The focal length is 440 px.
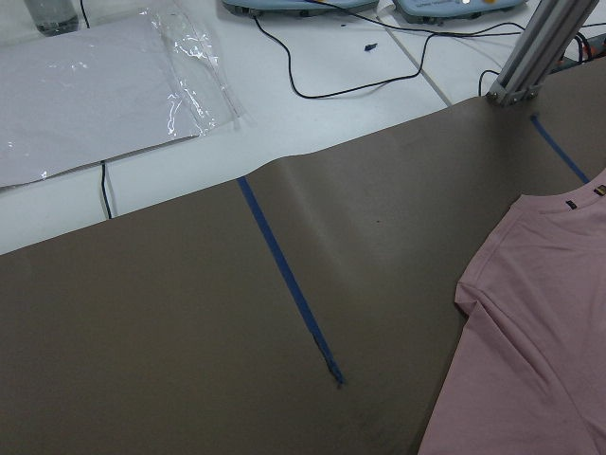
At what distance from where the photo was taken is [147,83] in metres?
0.71

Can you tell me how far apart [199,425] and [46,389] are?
0.14 meters

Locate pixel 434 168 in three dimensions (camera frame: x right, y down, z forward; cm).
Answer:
(16.1, -7.6, 54.4)

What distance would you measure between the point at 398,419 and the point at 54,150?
1.906 feet

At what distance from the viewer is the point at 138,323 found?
0.42 metres

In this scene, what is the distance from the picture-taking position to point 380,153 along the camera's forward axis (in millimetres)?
550

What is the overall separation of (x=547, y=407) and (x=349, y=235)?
0.822 ft

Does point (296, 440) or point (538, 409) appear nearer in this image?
point (296, 440)

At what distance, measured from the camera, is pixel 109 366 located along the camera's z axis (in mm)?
399

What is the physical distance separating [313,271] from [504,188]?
0.865ft

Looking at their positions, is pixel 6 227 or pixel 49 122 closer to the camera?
pixel 6 227

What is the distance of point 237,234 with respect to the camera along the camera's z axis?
477 mm

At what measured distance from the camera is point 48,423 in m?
0.37

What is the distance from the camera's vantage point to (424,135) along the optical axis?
0.57m

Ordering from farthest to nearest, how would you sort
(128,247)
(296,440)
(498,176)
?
(498,176), (128,247), (296,440)

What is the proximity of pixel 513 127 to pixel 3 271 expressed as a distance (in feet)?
2.05

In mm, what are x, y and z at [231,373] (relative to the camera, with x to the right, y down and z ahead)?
(-66, 131, 405)

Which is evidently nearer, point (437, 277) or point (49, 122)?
point (437, 277)

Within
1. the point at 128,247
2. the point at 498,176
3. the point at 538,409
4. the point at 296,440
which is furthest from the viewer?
the point at 498,176

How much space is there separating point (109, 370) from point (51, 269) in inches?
4.86

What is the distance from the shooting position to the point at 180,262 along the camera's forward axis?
456mm

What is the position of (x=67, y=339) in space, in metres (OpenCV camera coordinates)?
(-0.218, 0.102, 0.408)

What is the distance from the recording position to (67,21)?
755 millimetres
